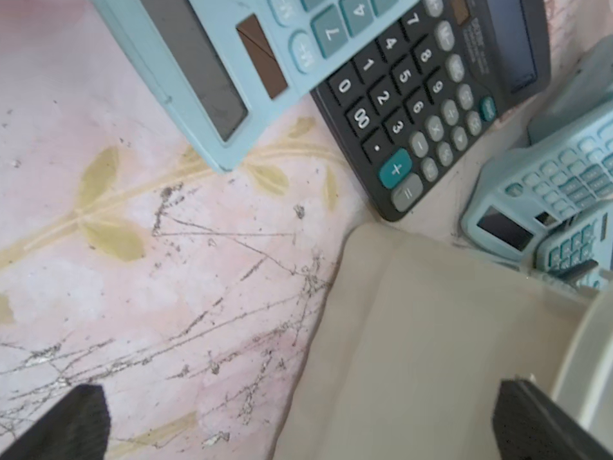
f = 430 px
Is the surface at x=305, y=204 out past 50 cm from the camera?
no
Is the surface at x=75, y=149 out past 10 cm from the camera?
yes
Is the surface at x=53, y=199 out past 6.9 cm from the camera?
yes
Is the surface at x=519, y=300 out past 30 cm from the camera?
no
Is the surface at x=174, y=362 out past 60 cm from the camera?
no
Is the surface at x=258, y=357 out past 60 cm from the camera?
no
